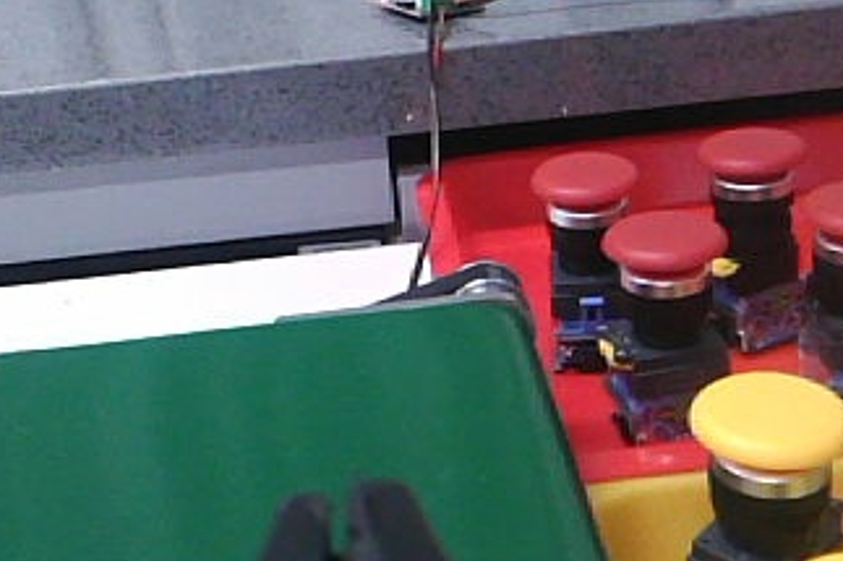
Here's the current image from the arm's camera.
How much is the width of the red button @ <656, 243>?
Best guess: 3.8 centimeters.

